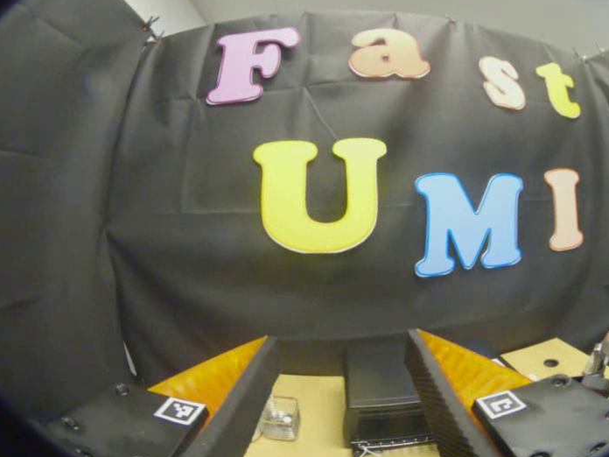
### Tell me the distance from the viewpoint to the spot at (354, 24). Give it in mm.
699 mm

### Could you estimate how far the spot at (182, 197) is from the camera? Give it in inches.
29.9 in

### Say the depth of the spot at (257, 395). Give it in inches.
4.2 in

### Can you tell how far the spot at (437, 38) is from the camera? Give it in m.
0.662 m

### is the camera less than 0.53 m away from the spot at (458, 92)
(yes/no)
No

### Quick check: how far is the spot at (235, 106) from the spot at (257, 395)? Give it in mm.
847 mm

